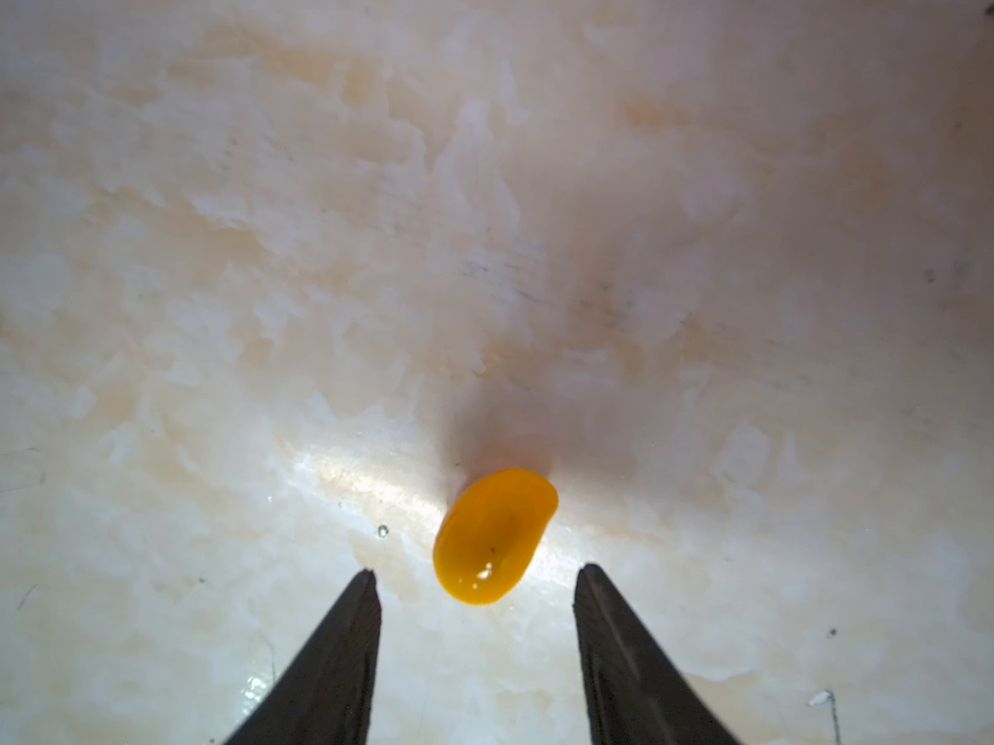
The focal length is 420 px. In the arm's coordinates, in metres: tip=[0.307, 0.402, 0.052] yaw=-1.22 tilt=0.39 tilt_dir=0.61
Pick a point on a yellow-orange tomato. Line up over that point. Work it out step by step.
Yellow-orange tomato: at (491, 531)
Spot straight below the gripper: (488, 556)
Error right in the image ≈ 0.000 m
Error up in the image ≈ 0.005 m
Image right, in the arm's axes = (cos(yaw), sin(yaw)) = (cos(-1.22), sin(-1.22)) = (0.344, -0.939)
Image up, in the arm's axes = (-sin(yaw), cos(yaw)) = (0.939, 0.344)
Move = error right * image right + error up * image up = 0.000 * (0.344, -0.939) + 0.005 * (0.939, 0.344) = (0.005, 0.002) m
New position = tip + move = (0.307, 0.402) + (0.005, 0.002) = (0.312, 0.404) m
Length of the move = sqrt(0.005^2 + 0.002^2) = 0.005 m
Lined up before moving (within 0.02 m)? 0.005 < 0.02, so yes
